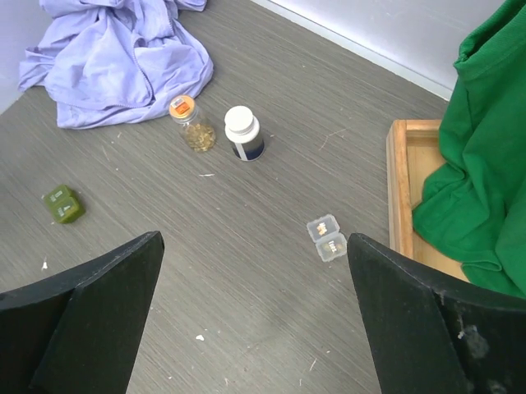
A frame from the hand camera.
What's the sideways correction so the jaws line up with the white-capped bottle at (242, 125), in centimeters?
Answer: 2.0 to the left
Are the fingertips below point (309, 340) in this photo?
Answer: no
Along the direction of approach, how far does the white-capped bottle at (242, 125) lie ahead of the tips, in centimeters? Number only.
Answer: 27.7
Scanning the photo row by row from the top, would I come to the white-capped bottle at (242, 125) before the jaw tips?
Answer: yes
